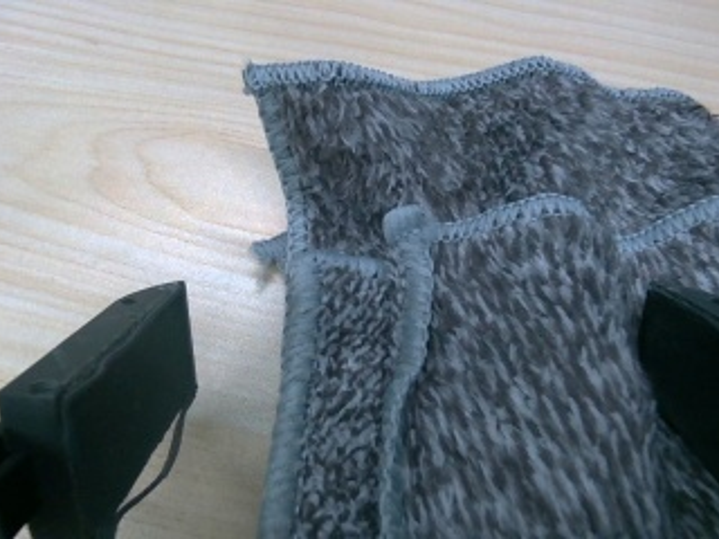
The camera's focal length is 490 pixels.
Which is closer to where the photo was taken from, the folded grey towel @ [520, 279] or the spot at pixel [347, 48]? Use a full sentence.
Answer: Of the folded grey towel @ [520, 279] and the spot at pixel [347, 48], nearest the camera position is the folded grey towel @ [520, 279].
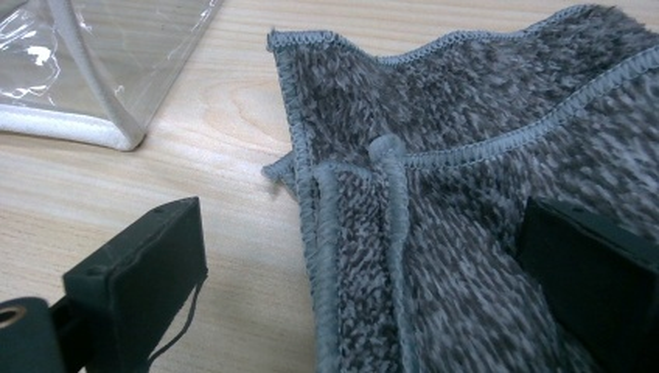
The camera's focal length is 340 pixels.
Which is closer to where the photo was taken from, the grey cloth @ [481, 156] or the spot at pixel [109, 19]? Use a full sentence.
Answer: Of the grey cloth @ [481, 156] and the spot at pixel [109, 19], nearest the camera position is the grey cloth @ [481, 156].
